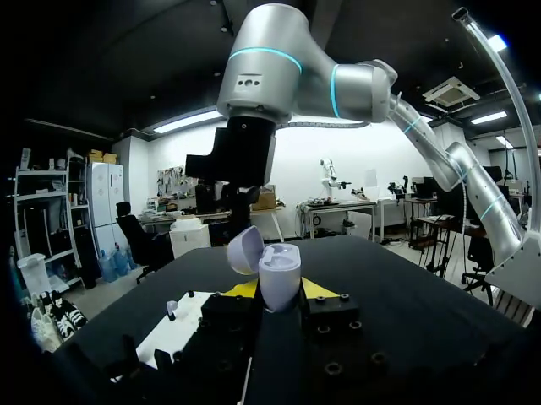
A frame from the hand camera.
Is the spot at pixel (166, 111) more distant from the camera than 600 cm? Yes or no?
no
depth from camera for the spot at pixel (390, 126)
305 cm
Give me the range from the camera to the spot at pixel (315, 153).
306 cm
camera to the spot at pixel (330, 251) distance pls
53 cm
